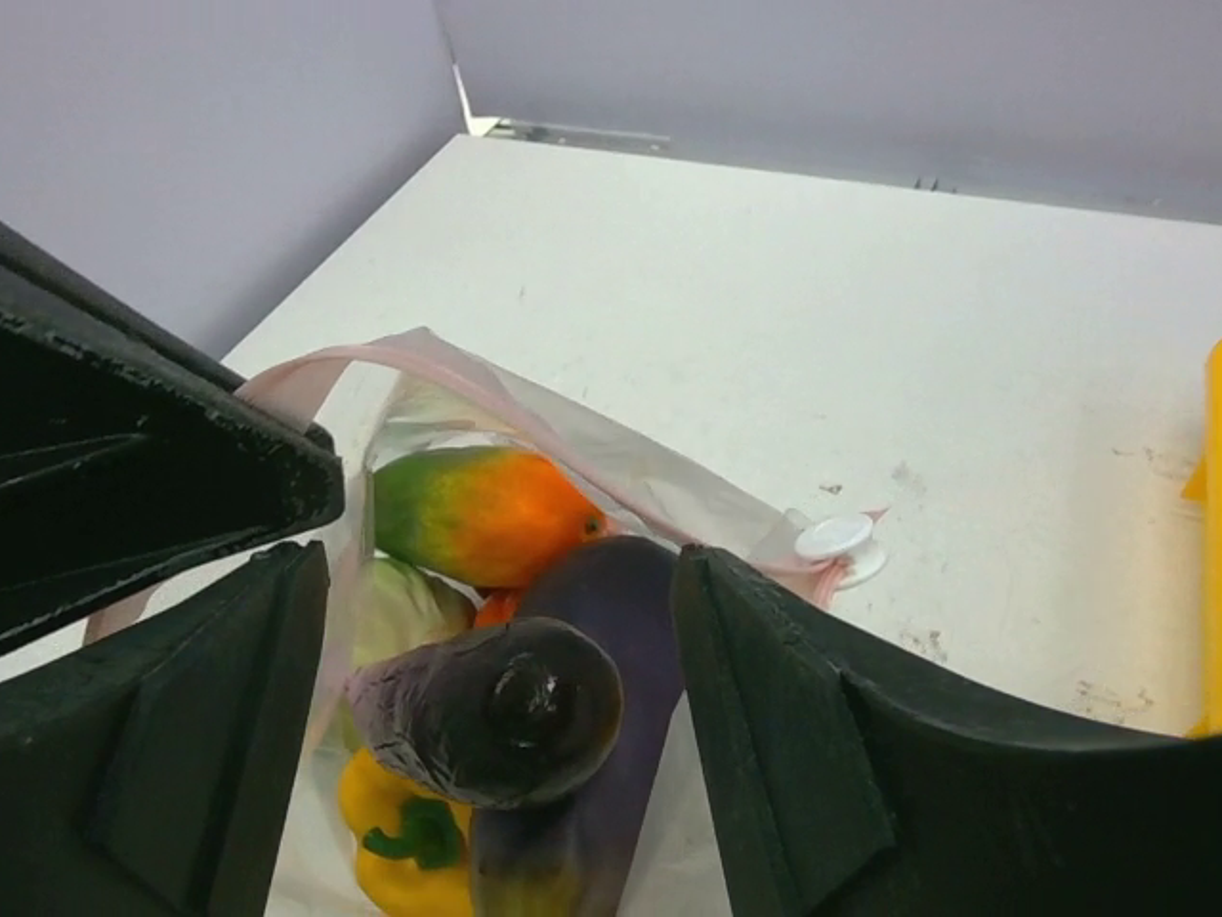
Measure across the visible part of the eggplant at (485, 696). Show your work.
True size ≈ 4.1 cm
Edges: (468, 631), (515, 806)
Size in pixels = sqrt((515 - 468)^2 + (806 - 631)^2) = 181 px
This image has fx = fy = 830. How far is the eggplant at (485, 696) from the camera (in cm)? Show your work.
Depth = focal length * true size / size in pixels = 830 * 4.1 / 181 = 18.8 cm
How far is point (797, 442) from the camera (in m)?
0.46
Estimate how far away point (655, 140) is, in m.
0.74
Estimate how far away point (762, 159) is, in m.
0.70
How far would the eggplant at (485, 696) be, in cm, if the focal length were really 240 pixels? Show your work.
Depth = focal length * true size / size in pixels = 240 * 4.1 / 181 = 5.4 cm
